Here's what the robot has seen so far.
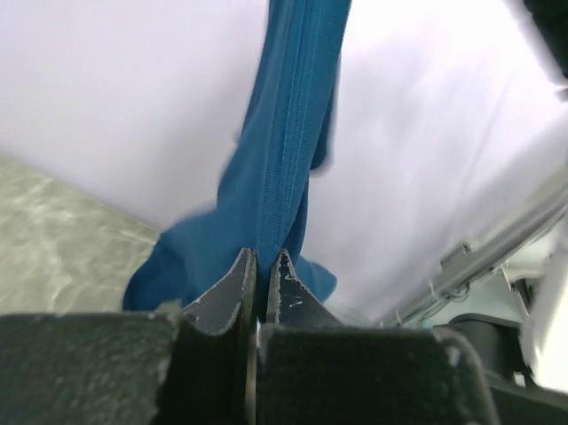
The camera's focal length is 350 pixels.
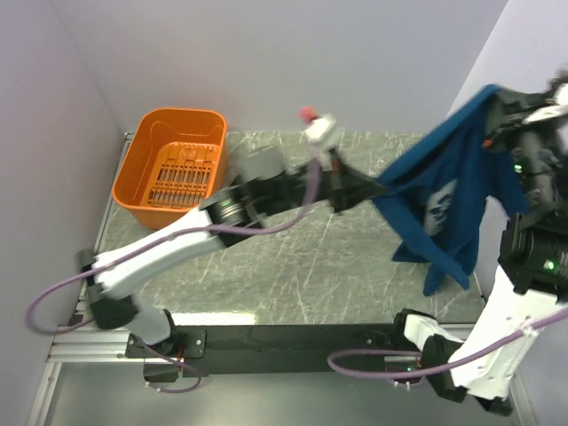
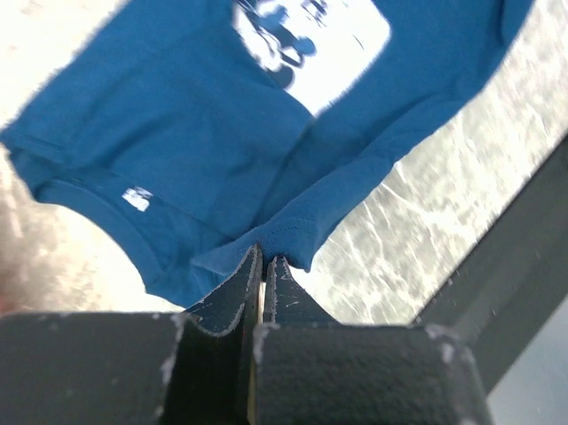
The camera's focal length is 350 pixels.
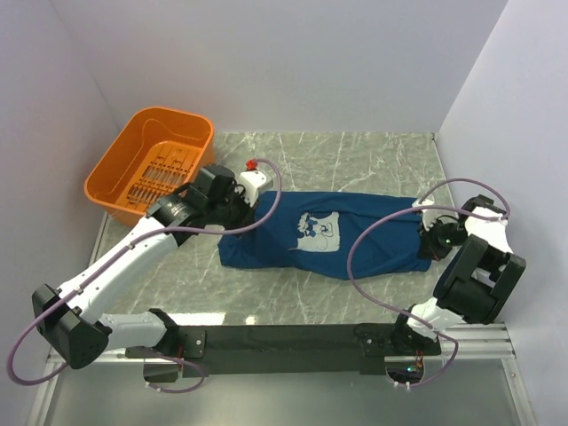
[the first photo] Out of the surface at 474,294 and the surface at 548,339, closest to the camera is the surface at 548,339.
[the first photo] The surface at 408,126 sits 54 cm from the camera.
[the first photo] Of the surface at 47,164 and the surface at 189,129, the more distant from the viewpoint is the surface at 47,164.
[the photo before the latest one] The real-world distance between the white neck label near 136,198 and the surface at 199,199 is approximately 6 cm.
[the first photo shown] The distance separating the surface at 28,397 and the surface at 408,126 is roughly 57 cm.
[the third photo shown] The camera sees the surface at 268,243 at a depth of 14 cm.
